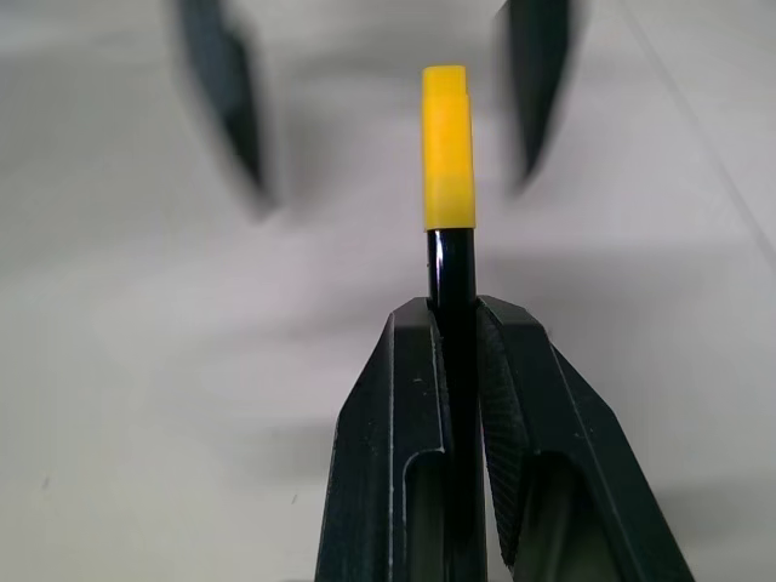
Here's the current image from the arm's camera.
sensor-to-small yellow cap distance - 4 in
